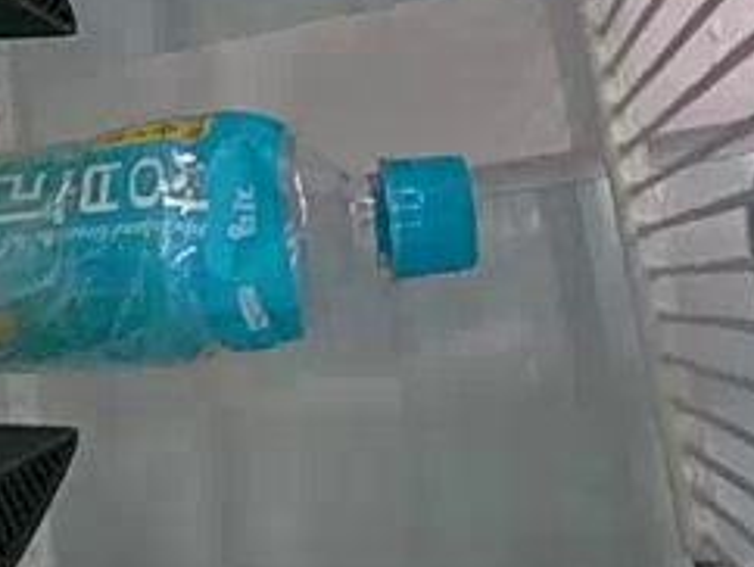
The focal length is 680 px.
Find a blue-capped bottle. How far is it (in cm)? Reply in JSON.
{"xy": [163, 244], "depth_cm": 14.8}
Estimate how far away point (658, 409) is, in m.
0.270
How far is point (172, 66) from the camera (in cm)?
33.5
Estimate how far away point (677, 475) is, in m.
0.263
